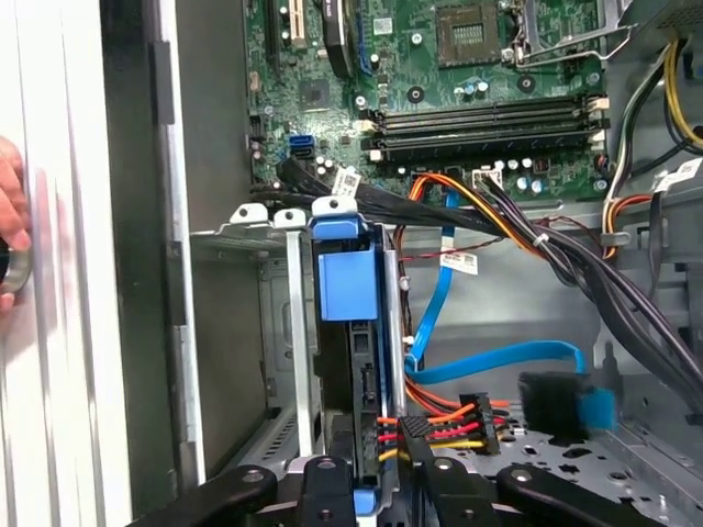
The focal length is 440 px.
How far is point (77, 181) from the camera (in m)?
0.354
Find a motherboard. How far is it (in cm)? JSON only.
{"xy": [397, 90], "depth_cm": 30.7}
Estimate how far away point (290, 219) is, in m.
0.173
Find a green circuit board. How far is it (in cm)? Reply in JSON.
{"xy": [301, 99], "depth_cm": 31.3}
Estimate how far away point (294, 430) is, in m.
0.271
